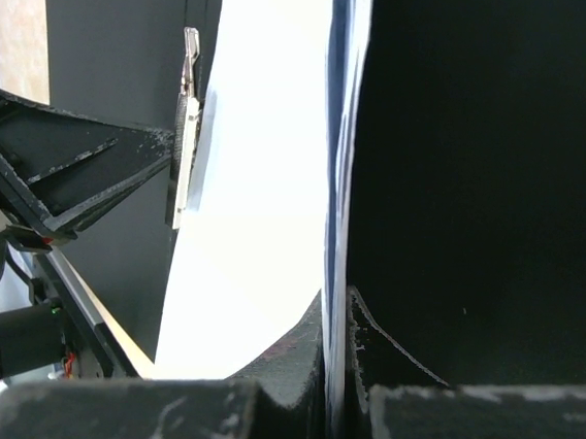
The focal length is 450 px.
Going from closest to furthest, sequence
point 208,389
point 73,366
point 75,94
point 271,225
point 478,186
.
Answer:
point 208,389
point 478,186
point 271,225
point 75,94
point 73,366

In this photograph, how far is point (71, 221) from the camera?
23.1 cm

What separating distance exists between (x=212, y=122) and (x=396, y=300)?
0.142 metres

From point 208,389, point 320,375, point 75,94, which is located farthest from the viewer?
point 75,94

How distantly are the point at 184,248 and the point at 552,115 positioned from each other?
224 mm

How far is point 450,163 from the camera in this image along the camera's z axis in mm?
145

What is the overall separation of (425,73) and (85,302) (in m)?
0.413

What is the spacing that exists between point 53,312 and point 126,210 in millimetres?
189

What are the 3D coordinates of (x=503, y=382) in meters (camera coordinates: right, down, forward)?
(0.070, 0.054, 0.139)

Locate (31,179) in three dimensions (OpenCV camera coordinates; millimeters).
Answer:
(-121, -18, 226)

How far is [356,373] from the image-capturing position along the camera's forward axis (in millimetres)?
77

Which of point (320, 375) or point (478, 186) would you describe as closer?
point (320, 375)

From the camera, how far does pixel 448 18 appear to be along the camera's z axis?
141 millimetres

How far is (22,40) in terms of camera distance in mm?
492

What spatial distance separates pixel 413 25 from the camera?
150mm

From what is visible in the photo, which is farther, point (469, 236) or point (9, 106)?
point (9, 106)

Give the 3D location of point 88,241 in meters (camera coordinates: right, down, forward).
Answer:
(-0.182, 0.020, 0.426)

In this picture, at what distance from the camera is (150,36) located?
0.293 m

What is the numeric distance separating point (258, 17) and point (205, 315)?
170mm

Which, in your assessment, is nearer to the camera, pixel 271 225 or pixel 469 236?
pixel 469 236

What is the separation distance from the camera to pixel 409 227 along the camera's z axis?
0.160 meters

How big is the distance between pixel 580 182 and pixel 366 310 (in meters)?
0.070

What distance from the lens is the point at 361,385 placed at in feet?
0.228
